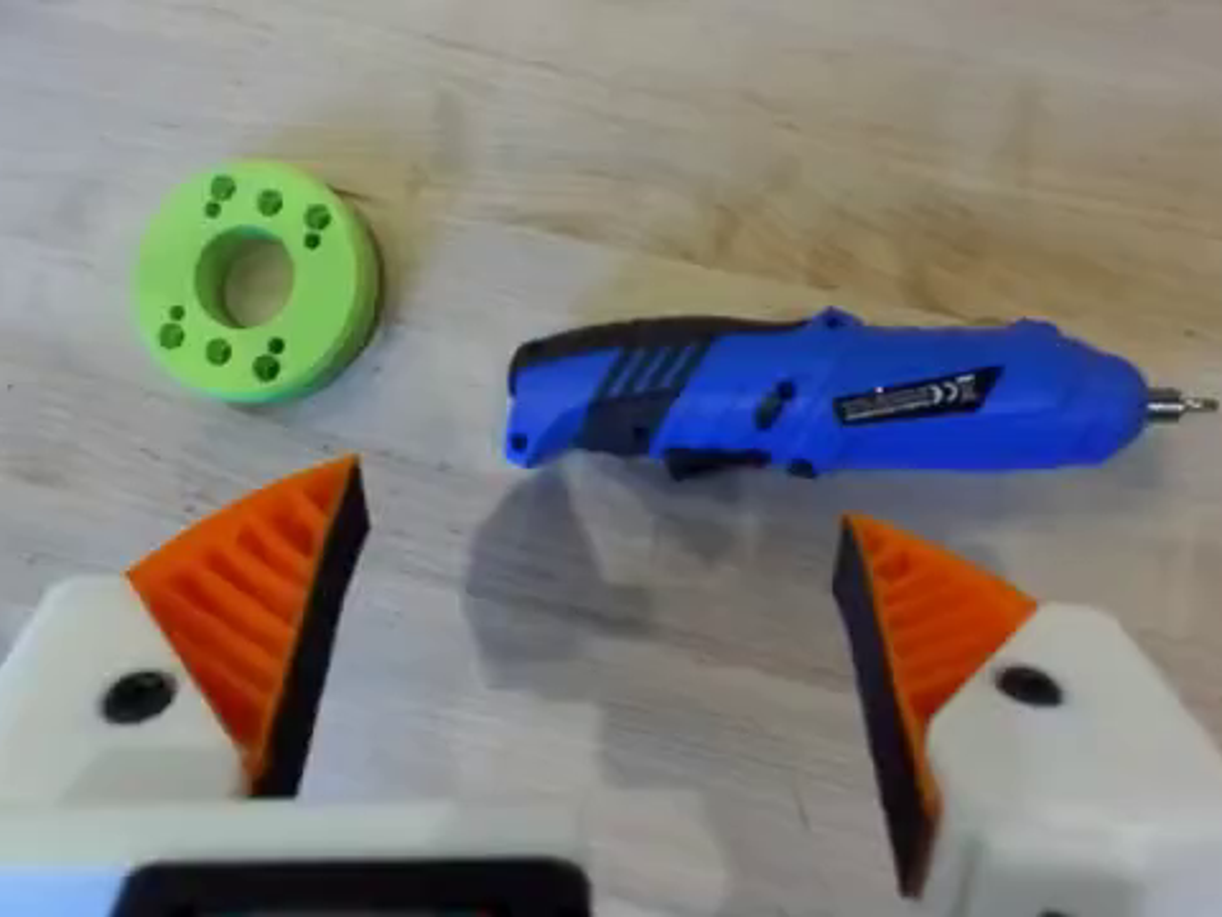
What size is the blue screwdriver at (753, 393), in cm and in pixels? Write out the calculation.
Real size ≈ 19.5 cm
Edges: (514, 400), (1147, 383)
Apparent size = √((1147 − 514)² + (400 − 383)²) = 633 px
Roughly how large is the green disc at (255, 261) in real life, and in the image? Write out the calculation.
Real size ≈ 8.8 cm
Edges: (255, 161), (255, 401)
Apparent size = 401 − 161 = 240 px
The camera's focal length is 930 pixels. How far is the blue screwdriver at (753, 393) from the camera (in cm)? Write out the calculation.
Depth = focal length × real size / apparent size = 930 × 19.5 / 633 = 28.6 cm
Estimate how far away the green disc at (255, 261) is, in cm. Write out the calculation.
Depth = focal length × real size / apparent size = 930 × 8.8 / 240 = 34.1 cm
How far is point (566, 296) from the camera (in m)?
0.34
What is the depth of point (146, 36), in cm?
37.0
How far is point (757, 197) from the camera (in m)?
0.34
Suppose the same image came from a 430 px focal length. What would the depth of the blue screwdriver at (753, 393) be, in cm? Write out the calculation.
Depth = focal length × real size / apparent size = 430 × 19.5 / 633 = 13.2 cm
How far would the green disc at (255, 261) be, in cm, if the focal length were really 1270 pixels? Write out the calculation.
Depth = focal length × real size / apparent size = 1270 × 8.8 / 240 = 46.6 cm
